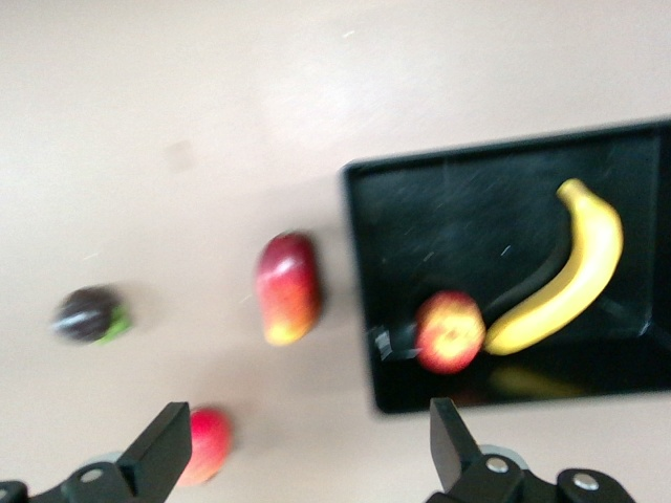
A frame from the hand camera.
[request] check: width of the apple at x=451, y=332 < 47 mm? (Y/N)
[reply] N
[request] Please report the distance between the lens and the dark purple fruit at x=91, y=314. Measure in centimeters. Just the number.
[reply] 43.7
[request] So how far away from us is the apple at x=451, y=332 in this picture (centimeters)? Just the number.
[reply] 40.3
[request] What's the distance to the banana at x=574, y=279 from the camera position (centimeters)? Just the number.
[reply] 40.2
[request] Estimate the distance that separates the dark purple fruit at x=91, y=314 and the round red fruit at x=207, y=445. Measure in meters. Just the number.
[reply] 0.194
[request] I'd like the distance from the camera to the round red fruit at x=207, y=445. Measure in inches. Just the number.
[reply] 18.1
